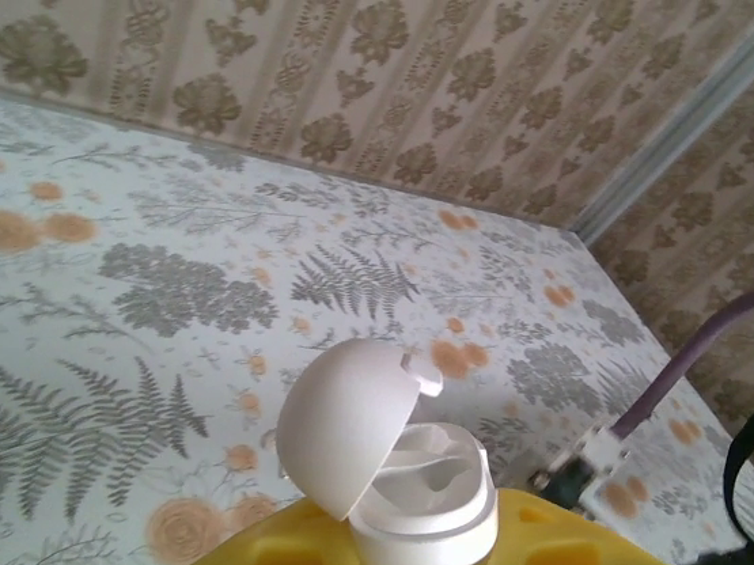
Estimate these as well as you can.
Q: distance between the lid located at column 345, row 423 and the charging case located at column 424, row 477?
(a) 3.0 cm
(b) 1.5 cm
Answer: (b) 1.5 cm
Length of the lid located at column 345, row 423?
(a) 2.4 cm
(b) 1.1 cm
(c) 5.2 cm
Answer: (a) 2.4 cm
What's the minimum gripper opening that fits around the lid located at column 345, row 423?
(a) 10.3 cm
(b) 5.6 cm
(c) 3.0 cm
(d) 1.6 cm
Answer: (d) 1.6 cm
